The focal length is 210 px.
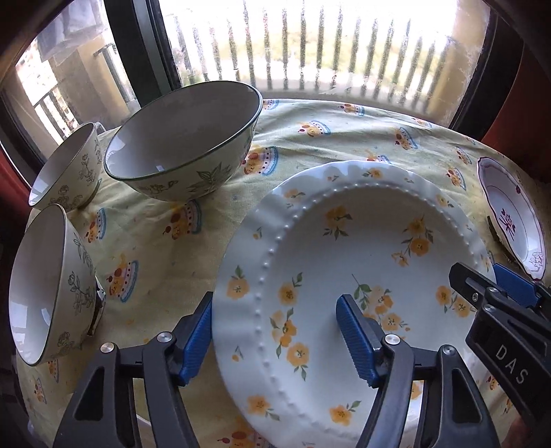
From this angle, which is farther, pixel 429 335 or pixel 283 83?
pixel 283 83

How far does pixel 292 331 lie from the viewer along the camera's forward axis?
112 mm

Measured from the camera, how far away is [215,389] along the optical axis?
10.6cm

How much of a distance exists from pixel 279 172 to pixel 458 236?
16.1 cm

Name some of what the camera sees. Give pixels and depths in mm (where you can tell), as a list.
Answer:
- yellow plate [344,276]: 134 mm
- small bowl [65,169]
- big bowl [186,138]: 165 mm

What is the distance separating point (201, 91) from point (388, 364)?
0.234 meters

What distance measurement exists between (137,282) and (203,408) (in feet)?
0.355

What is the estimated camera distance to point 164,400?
43 millimetres

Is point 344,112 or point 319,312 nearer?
point 319,312

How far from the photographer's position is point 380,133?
21.0 centimetres

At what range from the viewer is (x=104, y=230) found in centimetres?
16.4

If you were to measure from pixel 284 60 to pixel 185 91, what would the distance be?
1.783 meters

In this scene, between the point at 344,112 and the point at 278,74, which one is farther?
the point at 278,74

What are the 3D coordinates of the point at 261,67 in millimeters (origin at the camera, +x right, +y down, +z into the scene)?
(-137, -1484, 1356)

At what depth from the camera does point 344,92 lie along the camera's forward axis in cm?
151.5

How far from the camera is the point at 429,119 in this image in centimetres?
150.9

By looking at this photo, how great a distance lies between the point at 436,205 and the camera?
0.126 m

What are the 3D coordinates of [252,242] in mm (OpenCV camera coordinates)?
(-14, 1, 117)
